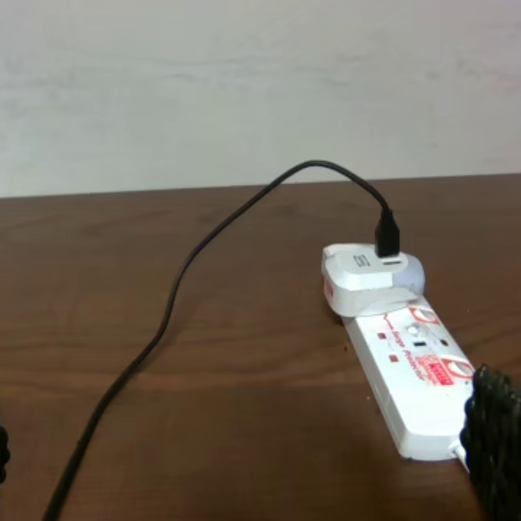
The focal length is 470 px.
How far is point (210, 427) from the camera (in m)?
0.294
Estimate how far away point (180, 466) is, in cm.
27.0
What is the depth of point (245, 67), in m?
0.546
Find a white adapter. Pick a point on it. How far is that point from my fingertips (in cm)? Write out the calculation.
Where the fingertips would meet: at (223, 430), depth ≈ 9.5 cm
White adapter: at (417, 366), depth ≈ 29.6 cm
Ahead = object depth - fingertip depth = 29.6 - 9.5 = 20.1 cm
Right of the fingertips ≈ 12.2 cm
Down from the fingertips ≈ 3.4 cm
Total distance = √(ahead² + right² + down²) = √(20.1² + 12.2² + 3.4²) = 23.8 cm
